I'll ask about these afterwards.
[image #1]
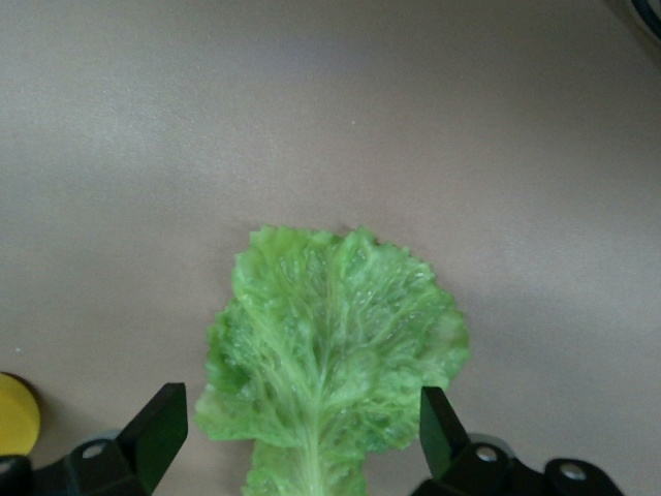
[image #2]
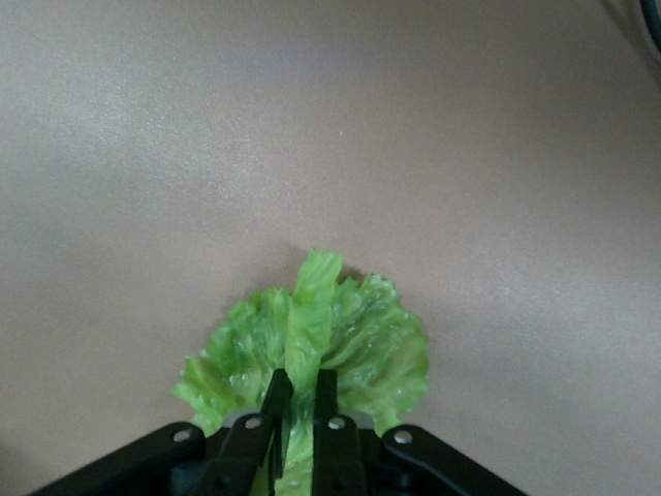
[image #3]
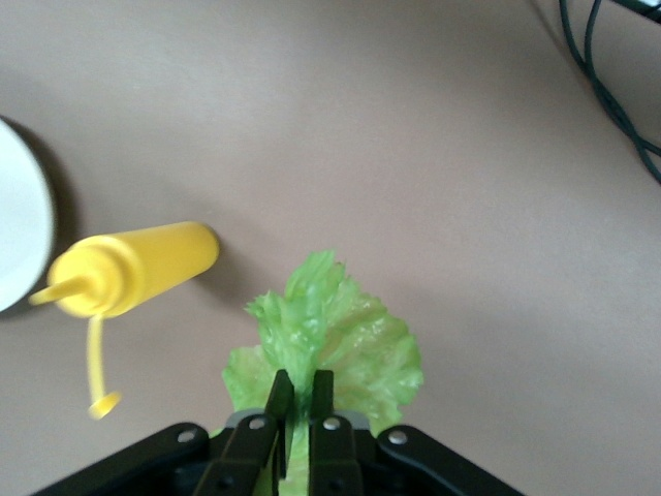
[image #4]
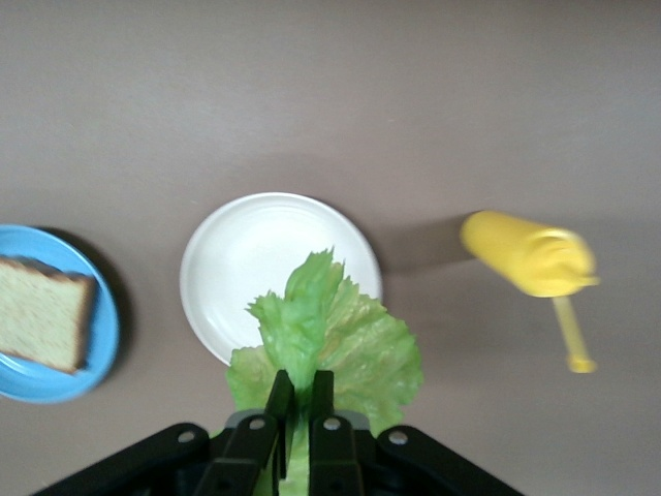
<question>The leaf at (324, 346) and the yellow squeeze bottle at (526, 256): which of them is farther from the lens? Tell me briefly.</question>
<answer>Looks like the yellow squeeze bottle.</answer>
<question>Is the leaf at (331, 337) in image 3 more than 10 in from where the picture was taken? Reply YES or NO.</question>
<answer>NO.</answer>
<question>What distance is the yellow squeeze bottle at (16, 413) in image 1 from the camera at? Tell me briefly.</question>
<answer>Somewhere near 7.0 in.</answer>
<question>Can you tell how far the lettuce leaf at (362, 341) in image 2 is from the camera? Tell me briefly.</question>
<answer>Approximately 6.3 in.</answer>
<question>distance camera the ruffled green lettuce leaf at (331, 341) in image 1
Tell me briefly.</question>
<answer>7.0 in.</answer>
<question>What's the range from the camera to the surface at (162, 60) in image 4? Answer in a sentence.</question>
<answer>That's 15.4 in.</answer>
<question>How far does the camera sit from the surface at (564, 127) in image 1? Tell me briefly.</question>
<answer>7.4 in from the camera.</answer>
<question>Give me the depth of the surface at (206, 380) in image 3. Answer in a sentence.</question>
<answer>It's roughly 14.8 in from the lens.</answer>
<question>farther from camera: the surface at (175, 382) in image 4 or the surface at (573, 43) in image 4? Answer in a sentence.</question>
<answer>It's the surface at (175, 382) in image 4.</answer>
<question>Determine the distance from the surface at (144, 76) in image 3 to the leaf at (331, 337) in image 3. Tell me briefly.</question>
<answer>Somewhere around 12.0 in.</answer>
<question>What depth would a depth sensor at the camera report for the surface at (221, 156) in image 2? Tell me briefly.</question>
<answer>About 6.6 in.</answer>
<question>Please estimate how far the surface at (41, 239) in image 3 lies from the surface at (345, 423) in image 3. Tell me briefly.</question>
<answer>About 13.7 in, straight-line.</answer>
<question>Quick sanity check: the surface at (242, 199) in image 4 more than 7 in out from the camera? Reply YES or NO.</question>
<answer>YES.</answer>
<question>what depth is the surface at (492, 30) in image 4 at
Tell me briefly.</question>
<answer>Looks like 14.6 in.</answer>
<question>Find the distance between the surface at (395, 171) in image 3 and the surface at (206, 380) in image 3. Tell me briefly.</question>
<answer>About 10.2 in apart.</answer>
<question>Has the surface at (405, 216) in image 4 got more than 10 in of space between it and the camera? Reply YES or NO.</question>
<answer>YES.</answer>
